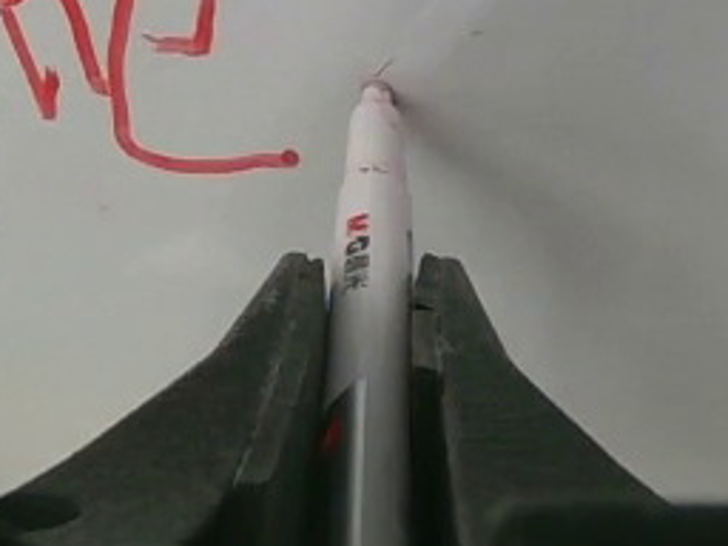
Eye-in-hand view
| the spot at pixel x=612, y=106 camera depth | 17.4cm. |
| the spot at pixel x=263, y=191 range from camera | 20.6cm. |
| the spot at pixel x=462, y=445 or the spot at pixel x=365, y=66 in front | The spot at pixel x=462, y=445. |
| the spot at pixel x=649, y=200 depth value | 18.4cm. |
| the spot at pixel x=700, y=331 vs the spot at pixel x=4, y=248 farther | The spot at pixel x=4, y=248. |
| line length the spot at pixel x=649, y=200 to the spot at pixel x=365, y=66 | 4.8cm. |
